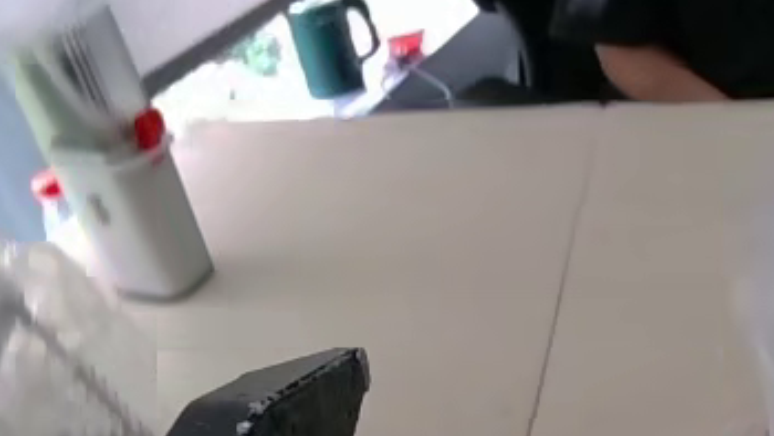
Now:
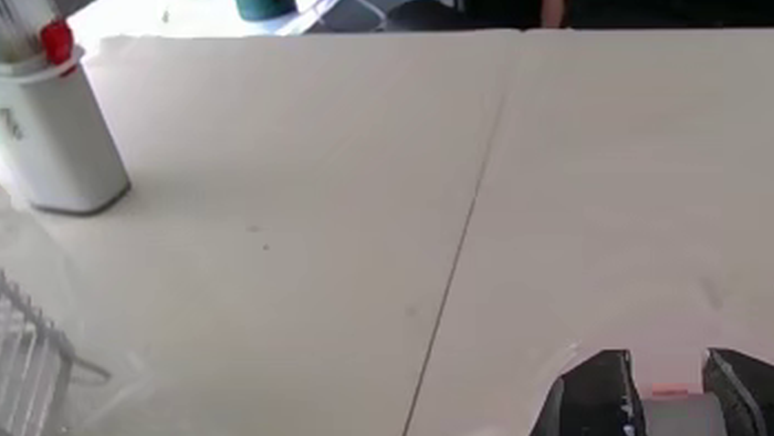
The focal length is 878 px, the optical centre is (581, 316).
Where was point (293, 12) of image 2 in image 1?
[360, 88]
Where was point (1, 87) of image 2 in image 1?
[92, 174]
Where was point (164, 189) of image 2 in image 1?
[246, 272]
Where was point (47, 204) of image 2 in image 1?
[132, 289]
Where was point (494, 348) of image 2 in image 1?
out of view
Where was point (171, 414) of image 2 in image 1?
out of view
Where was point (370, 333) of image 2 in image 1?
[460, 426]
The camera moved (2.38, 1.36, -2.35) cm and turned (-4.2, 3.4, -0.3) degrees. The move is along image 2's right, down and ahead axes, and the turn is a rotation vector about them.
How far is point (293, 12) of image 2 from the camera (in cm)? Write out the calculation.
In image 1: (360, 88)
Lens distortion: small
Corrected for the turn = (360, 88) rotated by (4.2, -3.4, 0.3) degrees = (299, 12)
Shift in x = 299 − 293 = 6 px, too small to triangulate
Depth ≈ 150.8 cm
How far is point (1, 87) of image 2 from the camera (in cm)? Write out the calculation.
In image 1: (92, 174)
Lens distortion: too large to triangulate
Depth ≈ 48.4 cm
